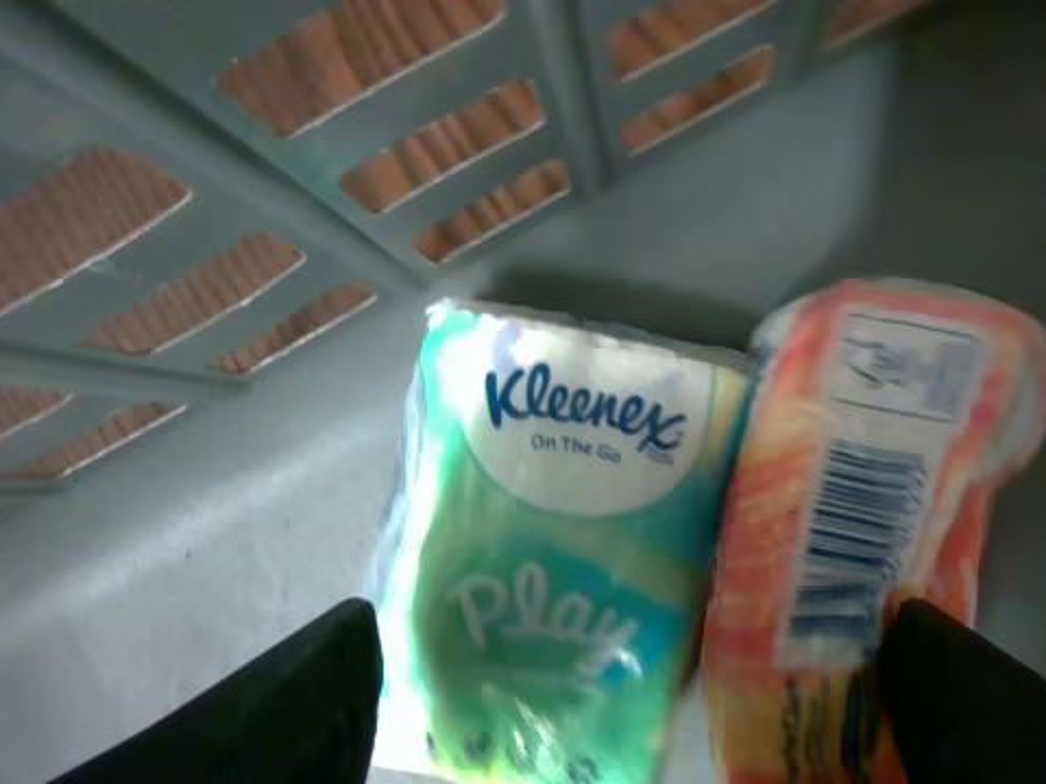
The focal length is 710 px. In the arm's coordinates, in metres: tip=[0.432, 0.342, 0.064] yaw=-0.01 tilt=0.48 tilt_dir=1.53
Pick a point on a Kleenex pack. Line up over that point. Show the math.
Kleenex pack: at (574, 423)
Spot straight below the gripper: (617, 628)
Gap right in the picture ≈ -0.006 m
Gap up in the picture ≈ 0.029 m
Picture right, in the arm's axes = (cos(yaw), sin(yaw)) = (cos(-0.01), sin(-0.01)) = (1.000, -0.010)
Picture up, in the arm's axes = (-sin(yaw), cos(yaw)) = (0.010, 1.000)
Move = gap right · picture right + gap up · picture up = -0.006 · (1.000, -0.010) + 0.029 · (0.010, 1.000) = (-0.006, 0.029) m
New position = tip + move = (0.432, 0.342) + (-0.006, 0.029) = (0.426, 0.371) m
Length of the move = √((-0.006)² + 0.029²) = 0.030 m
Lined up before the move (within 0.02 m)? 0.030 ≥ 0.02, so no
